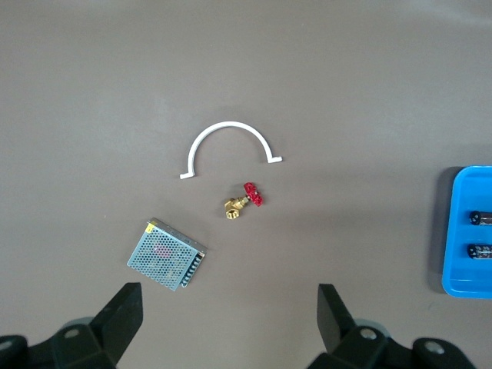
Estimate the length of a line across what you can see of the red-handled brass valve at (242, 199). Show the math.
Physical size ≈ 7.2 cm
Edge pixels: (225, 208), (257, 192)
Size in pixels = √((257 - 225)² + (208 - 192)²) = 36 px
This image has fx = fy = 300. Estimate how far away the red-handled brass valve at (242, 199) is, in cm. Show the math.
Depth = focal length · physical size / size in pixels = 300 · 7.2 / 36 = 60.0 cm
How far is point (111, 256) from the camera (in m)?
0.62
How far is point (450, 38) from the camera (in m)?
0.56
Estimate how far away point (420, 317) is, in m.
0.63
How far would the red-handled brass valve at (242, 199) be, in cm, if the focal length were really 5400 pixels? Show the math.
Depth = focal length · physical size / size in pixels = 5400 · 7.2 / 36 = 1080.0 cm
